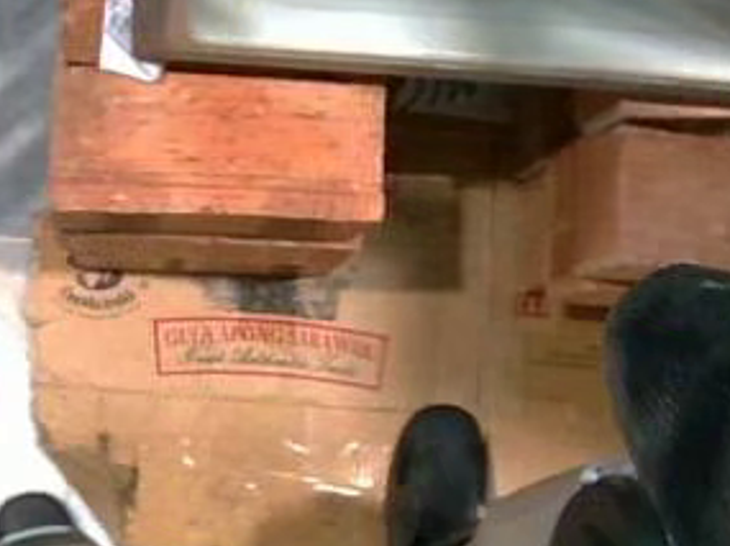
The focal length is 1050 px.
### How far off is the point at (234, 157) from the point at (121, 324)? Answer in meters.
Approximately 0.196m.

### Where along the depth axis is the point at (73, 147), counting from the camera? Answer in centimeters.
Approximately 58.9cm.

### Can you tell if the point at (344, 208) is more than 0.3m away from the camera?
Yes

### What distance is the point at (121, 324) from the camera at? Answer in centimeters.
The depth is 74.1cm.

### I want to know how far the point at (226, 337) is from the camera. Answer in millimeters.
Close to 756mm.

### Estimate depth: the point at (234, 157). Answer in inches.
About 23.9in.

